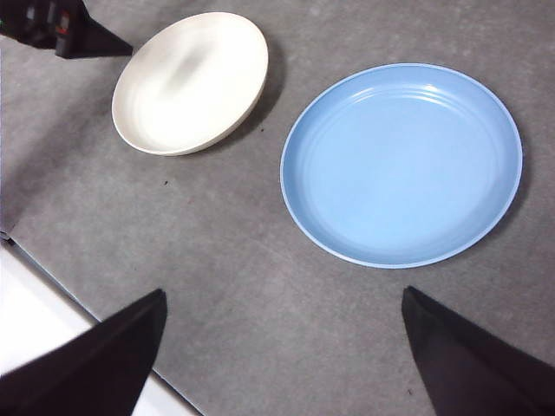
Suppose the image is mirrored so that its left and right trade places. Is the blue plate at pixel column 401, row 160 then on the right or left side?
[1] left
[2] right
Answer:
[1]
Which image direction, right or left, takes a centred tool toward the blue plate at pixel column 401, row 160?
[1] left
[2] right
Answer:
[2]
